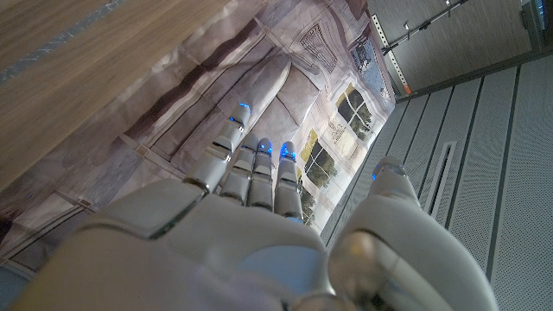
Compare the spot at pixel [468, 150] with the spot at pixel [449, 25]: which one is closer to the camera? -> the spot at pixel [468, 150]
distance from camera to the spot at pixel [476, 58]? -> 1.67 m
What's the distance to the spot at pixel [85, 195] from the camera position? -> 0.48 m
Note to self: check how much farther the spot at pixel [422, 177] is from the camera than the spot at pixel [203, 112]. -> 0.91 m
Camera-to-spot at pixel [403, 45] range? -> 1.92 m
